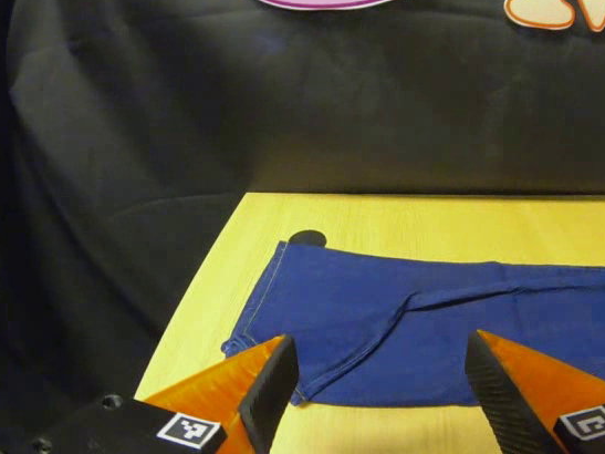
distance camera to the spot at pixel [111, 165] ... 0.617 m
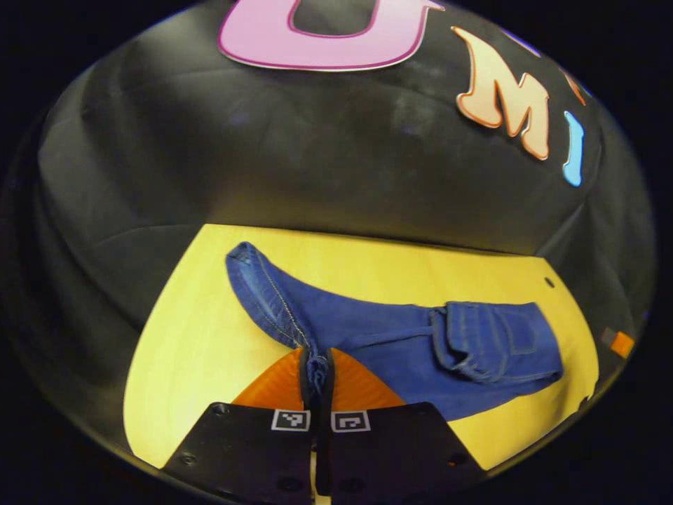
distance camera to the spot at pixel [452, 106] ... 0.243 m
